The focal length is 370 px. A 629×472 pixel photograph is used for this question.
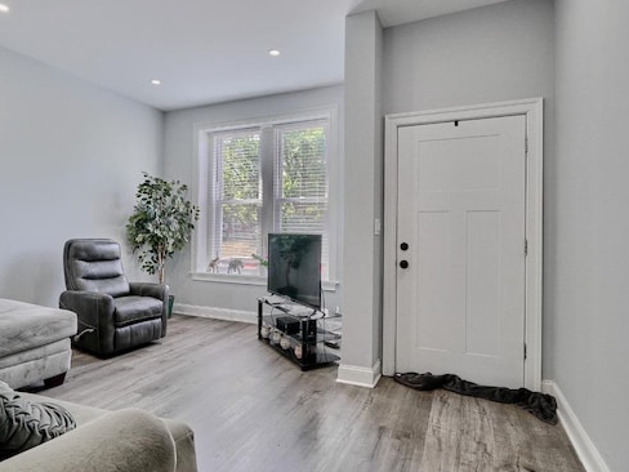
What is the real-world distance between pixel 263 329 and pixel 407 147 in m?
2.20

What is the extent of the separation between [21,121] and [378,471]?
3.78 metres

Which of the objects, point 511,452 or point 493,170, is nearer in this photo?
point 511,452

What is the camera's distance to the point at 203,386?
233cm

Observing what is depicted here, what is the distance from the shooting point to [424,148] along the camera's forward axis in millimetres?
2572

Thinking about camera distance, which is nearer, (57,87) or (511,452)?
(511,452)

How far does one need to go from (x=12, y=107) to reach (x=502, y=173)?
3908mm

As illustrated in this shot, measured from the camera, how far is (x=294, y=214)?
4003 millimetres

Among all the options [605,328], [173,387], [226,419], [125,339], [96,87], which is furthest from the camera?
[96,87]

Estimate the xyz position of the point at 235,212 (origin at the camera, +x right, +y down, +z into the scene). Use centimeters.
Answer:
(-97, -29, 438)

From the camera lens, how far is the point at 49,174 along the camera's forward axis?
3310 mm

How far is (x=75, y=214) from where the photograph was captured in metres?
3.56

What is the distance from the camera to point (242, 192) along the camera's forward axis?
4314 millimetres

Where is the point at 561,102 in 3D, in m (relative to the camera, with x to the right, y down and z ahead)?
(1.43, -0.78, 2.19)

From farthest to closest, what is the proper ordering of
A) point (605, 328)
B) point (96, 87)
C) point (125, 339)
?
point (96, 87), point (125, 339), point (605, 328)

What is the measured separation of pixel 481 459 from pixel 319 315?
1.46 metres

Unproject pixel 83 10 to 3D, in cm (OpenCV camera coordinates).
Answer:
(-158, -153, 240)

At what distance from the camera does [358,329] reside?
8.27 feet

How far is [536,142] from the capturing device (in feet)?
7.70

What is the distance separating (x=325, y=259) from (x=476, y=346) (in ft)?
5.71

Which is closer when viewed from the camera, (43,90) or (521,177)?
(521,177)

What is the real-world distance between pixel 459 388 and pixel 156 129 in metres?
4.29

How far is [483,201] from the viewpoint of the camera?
245cm
